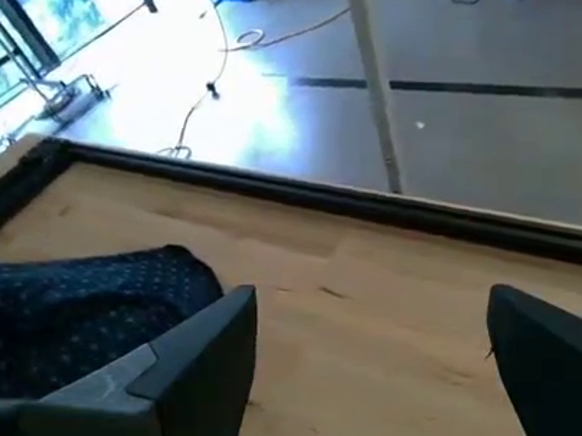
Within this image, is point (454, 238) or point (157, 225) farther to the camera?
point (157, 225)

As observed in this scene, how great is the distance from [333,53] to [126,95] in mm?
1354

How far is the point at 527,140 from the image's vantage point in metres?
1.67

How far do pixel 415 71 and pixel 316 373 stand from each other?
6.936ft

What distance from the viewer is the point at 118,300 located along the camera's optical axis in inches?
14.65

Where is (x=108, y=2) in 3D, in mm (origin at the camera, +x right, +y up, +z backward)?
(-1353, 1618, -3653)

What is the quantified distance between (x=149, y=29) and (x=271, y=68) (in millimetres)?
1557

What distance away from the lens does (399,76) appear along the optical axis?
222.7 cm

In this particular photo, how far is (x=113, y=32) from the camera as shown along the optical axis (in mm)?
3715

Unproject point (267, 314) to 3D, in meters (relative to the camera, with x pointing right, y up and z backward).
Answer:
(-0.021, -0.088, -0.429)

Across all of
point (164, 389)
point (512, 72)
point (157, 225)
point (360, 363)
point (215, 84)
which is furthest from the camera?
point (215, 84)

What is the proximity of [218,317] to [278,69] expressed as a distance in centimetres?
274.7

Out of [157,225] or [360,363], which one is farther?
[157,225]

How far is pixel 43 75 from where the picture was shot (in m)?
3.40

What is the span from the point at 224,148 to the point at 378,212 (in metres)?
1.90

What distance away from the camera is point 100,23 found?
3.65 meters

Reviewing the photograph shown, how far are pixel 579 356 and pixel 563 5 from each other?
9.114 feet

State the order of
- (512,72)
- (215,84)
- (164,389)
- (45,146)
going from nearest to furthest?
(164,389), (45,146), (512,72), (215,84)

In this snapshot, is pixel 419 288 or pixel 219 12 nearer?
pixel 419 288

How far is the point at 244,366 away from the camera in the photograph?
0.09 m

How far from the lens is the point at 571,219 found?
1372mm

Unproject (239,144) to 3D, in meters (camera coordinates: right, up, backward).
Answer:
(-0.236, 0.348, -2.260)

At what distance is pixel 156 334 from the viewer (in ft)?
1.17
